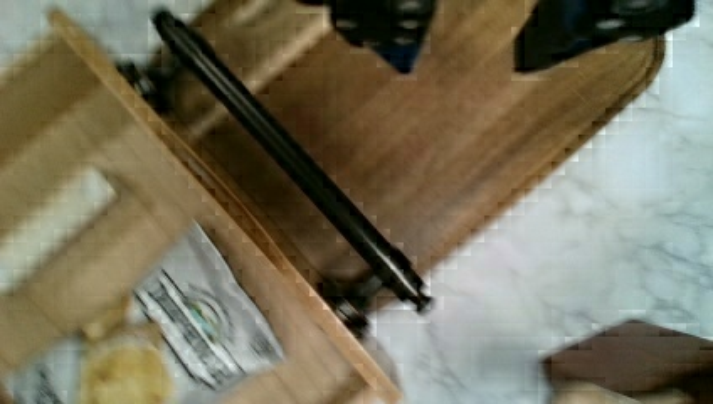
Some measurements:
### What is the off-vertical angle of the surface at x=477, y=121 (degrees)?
90

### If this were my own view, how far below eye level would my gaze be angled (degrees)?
85

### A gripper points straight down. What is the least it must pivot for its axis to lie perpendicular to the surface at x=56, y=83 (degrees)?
84

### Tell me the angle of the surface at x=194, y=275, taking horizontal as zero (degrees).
19

